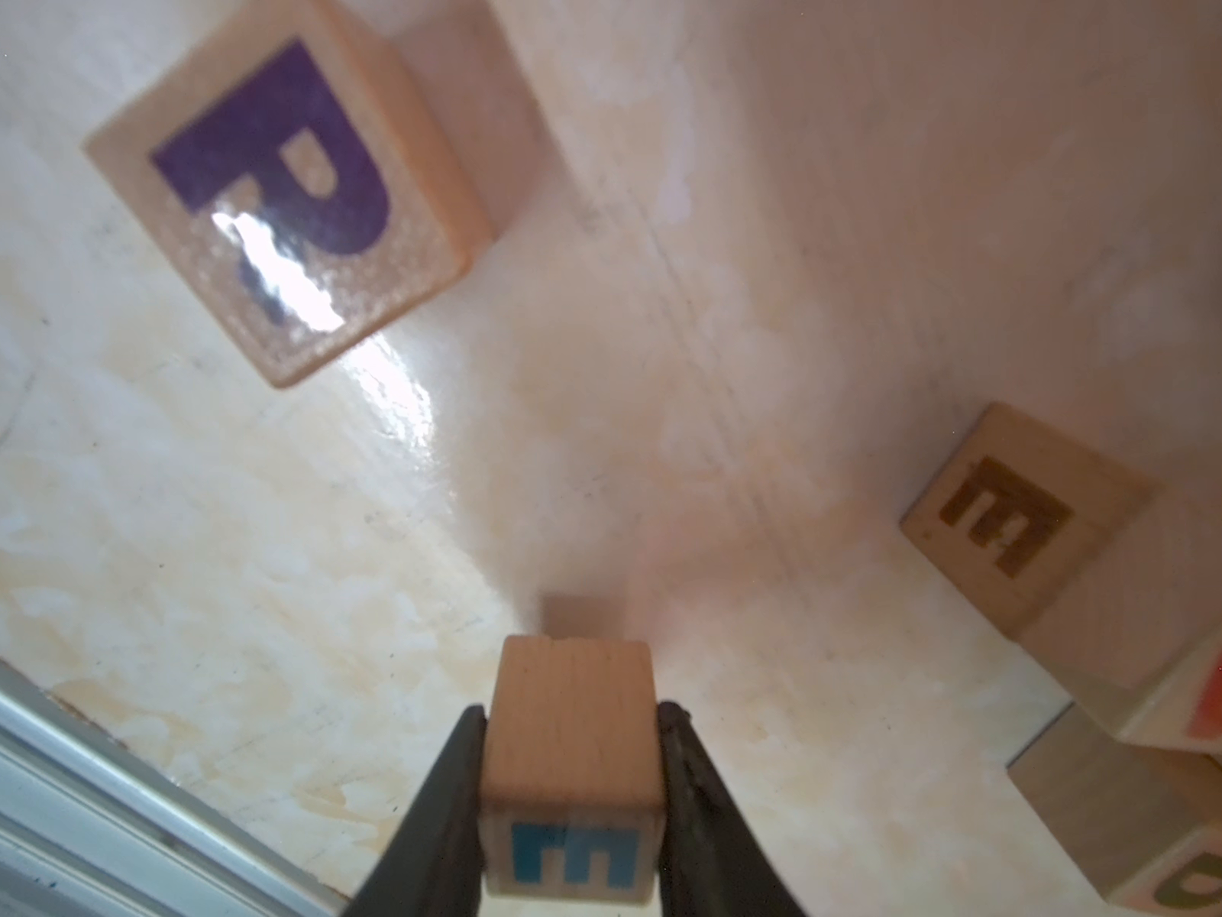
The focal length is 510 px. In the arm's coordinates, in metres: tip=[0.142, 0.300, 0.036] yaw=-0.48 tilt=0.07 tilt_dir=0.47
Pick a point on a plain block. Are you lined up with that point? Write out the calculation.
Plain block: pixel (1104, 571)
Going straight down, the gripper lands at: (567, 738)
Offset right in the image ≈ 0.081 m
Offset up in the image ≈ 0.038 m
Image right, in the arm's axes = (cos(yaw), sin(yaw)) = (cos(-0.48), sin(-0.48)) = (0.887, -0.462)
Image up, in the arm's axes = (-sin(yaw), cos(yaw)) = (0.462, 0.887)
Move = offset right × image right + offset up × image up = 0.081 × (0.887, -0.462) + 0.038 × (0.462, 0.887) = (0.089, -0.004) m
Target = tip + move = (0.142, 0.300) + (0.089, -0.004) = (0.231, 0.296) m
Distance to move = √(0.089² + (-0.004)²) = 0.089 m
Lined up (within 0.02 m)? 0.089 ≥ 0.02, so no
